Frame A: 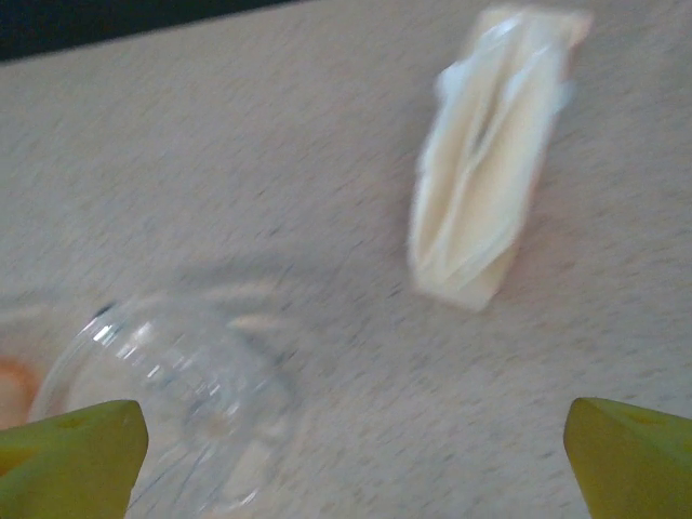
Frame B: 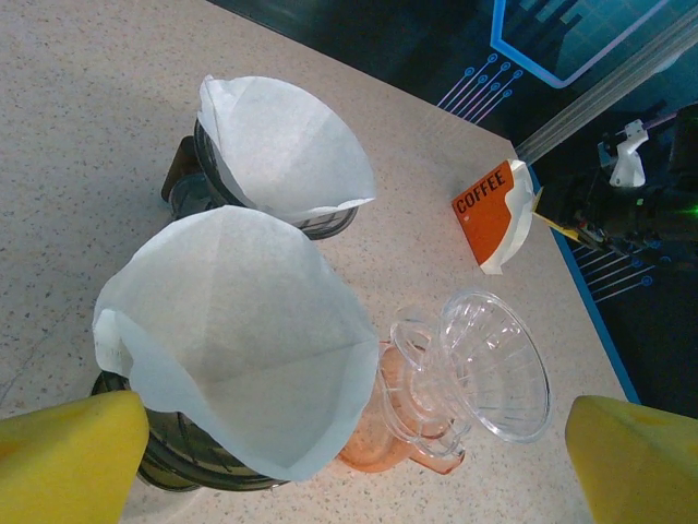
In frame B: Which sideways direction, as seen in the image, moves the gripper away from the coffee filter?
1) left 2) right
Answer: 2
